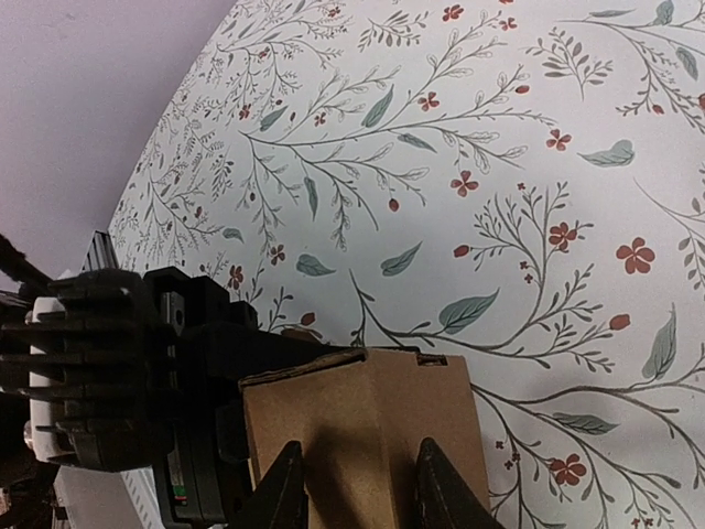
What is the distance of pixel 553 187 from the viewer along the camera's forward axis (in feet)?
0.521

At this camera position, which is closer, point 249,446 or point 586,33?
point 249,446

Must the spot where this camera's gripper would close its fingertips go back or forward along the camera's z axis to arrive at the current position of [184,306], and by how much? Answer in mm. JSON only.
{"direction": "forward", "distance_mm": 47}

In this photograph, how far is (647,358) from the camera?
11.9cm

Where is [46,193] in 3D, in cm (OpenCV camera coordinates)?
(-48.3, -10.8, 44.8)

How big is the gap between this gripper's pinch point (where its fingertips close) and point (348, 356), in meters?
0.028

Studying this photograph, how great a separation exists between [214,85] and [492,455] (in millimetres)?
446

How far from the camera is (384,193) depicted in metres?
0.214

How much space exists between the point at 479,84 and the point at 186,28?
0.484 m

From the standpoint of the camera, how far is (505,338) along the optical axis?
6.20 inches

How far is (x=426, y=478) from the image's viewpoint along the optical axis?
7.6 centimetres

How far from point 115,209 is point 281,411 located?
0.592m

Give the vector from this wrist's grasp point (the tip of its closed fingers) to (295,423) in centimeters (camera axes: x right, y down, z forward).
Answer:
(-1.8, -0.6, 0.7)

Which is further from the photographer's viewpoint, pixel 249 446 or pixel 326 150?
pixel 326 150

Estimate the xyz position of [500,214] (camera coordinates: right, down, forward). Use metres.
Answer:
(0.071, -0.023, 0.172)

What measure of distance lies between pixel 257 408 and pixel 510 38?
0.234 metres

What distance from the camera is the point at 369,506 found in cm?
8.2

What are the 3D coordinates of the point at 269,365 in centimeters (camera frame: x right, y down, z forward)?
(-2.9, 3.5, 12.2)

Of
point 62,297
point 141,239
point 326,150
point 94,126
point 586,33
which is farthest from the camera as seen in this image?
point 94,126

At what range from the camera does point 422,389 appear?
0.368 feet

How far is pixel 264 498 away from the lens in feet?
0.213

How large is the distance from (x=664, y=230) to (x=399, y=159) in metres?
0.148

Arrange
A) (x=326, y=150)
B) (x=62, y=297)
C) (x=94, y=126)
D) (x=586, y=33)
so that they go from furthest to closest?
(x=94, y=126) → (x=326, y=150) → (x=586, y=33) → (x=62, y=297)

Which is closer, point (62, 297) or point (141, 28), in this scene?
point (62, 297)

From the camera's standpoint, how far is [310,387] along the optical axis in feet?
0.329

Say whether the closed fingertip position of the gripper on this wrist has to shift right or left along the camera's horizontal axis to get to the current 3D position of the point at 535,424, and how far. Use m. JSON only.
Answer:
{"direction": "right", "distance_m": 0.078}

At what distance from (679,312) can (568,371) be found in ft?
0.182
